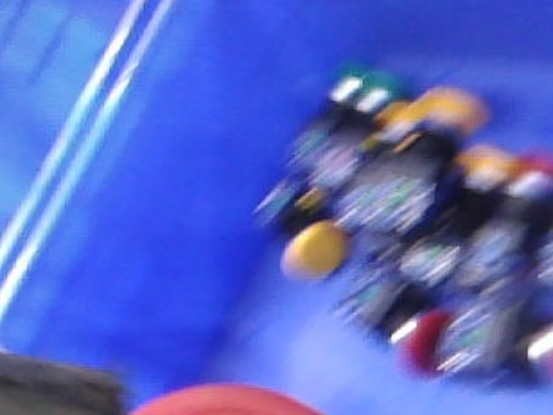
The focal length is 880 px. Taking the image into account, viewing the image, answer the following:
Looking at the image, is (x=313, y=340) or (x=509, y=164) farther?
(x=313, y=340)

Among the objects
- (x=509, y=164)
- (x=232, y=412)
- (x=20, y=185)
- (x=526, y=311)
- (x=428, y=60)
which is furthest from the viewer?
(x=20, y=185)

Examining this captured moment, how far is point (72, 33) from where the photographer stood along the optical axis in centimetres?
97.9

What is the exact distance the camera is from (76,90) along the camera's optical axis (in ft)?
3.256

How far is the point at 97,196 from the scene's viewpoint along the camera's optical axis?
0.567 metres

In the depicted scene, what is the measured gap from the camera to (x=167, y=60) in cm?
57.9

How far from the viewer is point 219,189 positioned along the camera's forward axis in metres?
0.614

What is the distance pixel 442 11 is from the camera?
528mm

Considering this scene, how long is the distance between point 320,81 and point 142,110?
0.454 feet

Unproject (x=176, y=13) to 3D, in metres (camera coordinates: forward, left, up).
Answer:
(0.577, 0.065, 0.125)

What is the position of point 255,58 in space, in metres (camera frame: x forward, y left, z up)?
(0.613, 0.015, 0.101)

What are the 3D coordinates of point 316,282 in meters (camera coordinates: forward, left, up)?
(0.590, -0.027, -0.050)

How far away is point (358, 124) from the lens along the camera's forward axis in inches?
23.33

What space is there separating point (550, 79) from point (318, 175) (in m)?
0.154

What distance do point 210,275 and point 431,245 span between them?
183 millimetres

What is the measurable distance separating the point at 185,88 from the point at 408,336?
0.229m

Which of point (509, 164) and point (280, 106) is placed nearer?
point (509, 164)

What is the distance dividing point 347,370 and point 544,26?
0.221 meters

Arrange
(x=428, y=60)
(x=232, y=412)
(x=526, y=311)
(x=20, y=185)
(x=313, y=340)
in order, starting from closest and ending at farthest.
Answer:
(x=232, y=412)
(x=526, y=311)
(x=313, y=340)
(x=428, y=60)
(x=20, y=185)

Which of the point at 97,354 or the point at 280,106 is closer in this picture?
the point at 97,354

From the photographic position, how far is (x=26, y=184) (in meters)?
0.980

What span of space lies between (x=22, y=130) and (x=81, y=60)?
0.103m

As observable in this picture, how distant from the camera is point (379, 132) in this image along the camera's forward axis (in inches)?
22.74
